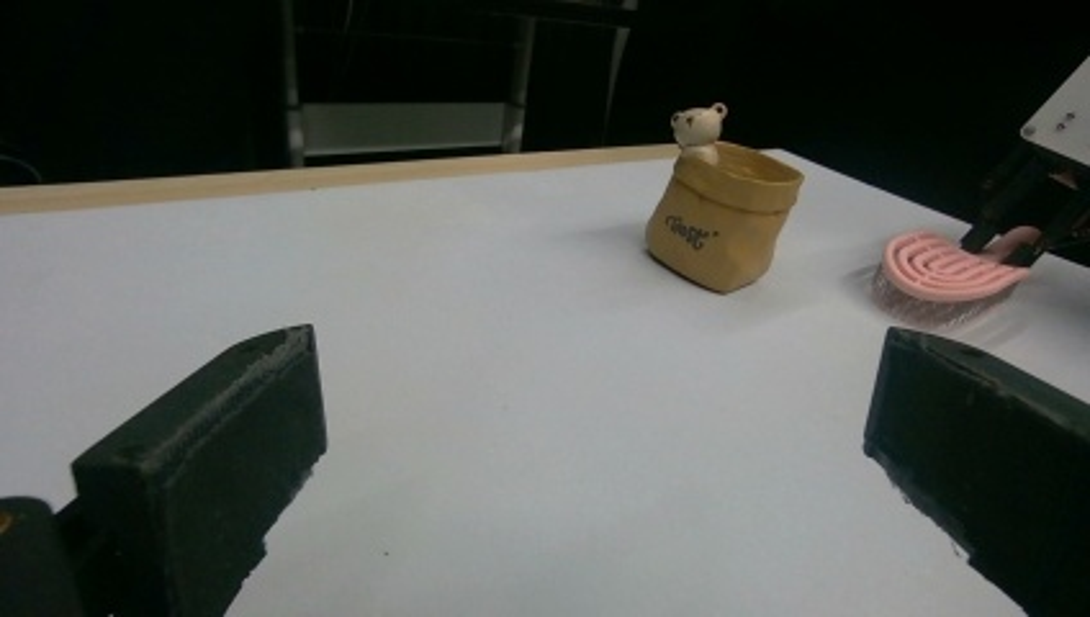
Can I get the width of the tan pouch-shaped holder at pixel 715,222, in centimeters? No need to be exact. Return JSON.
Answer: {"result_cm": 7}
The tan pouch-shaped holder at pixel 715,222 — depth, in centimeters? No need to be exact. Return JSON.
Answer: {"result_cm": 34}
